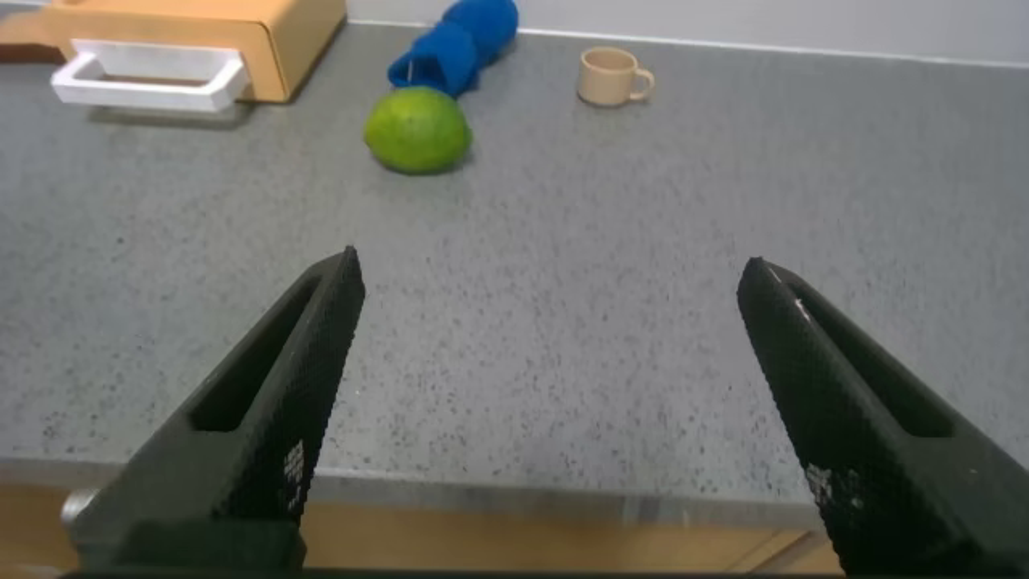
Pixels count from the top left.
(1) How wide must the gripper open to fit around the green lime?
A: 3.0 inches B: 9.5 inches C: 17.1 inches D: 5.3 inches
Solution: A
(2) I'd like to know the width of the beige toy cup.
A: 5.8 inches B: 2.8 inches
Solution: B
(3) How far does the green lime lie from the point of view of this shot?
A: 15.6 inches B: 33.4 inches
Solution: A
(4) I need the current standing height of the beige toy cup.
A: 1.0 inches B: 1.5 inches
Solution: B
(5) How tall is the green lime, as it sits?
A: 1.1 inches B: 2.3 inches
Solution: B
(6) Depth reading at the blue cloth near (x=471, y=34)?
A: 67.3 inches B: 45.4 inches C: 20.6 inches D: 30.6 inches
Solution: C
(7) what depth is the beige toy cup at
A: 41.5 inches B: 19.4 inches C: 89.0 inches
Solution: B
